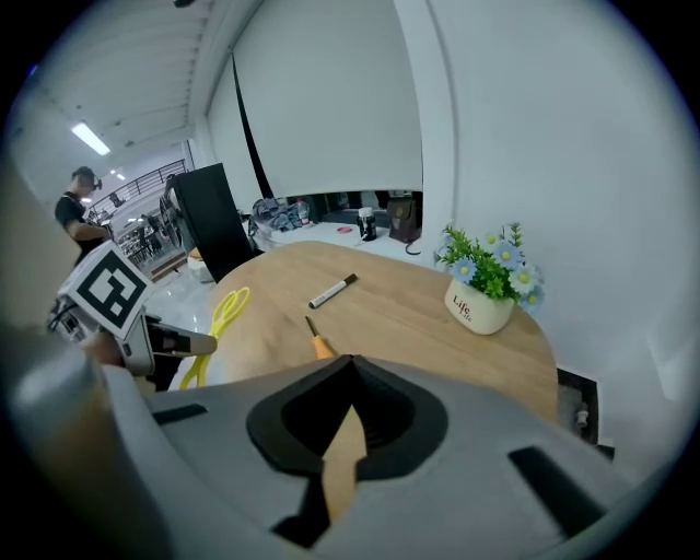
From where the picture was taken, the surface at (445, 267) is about 527 mm away.
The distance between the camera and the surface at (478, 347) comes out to 223 mm.
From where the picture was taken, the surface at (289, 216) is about 1278 mm away.
